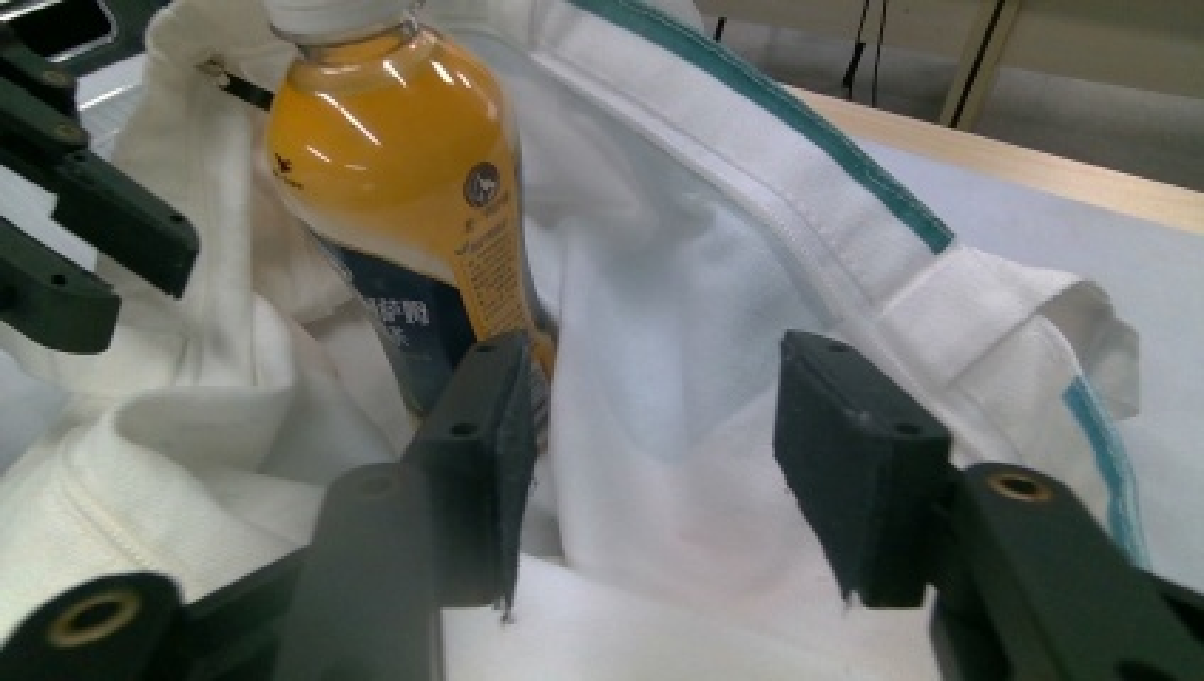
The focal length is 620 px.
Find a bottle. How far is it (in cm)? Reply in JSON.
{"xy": [390, 120], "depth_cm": 13.0}
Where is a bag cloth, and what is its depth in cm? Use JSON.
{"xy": [725, 234], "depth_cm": 16.8}
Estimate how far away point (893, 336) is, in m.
0.159
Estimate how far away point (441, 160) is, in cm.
13.5
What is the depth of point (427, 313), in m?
0.162
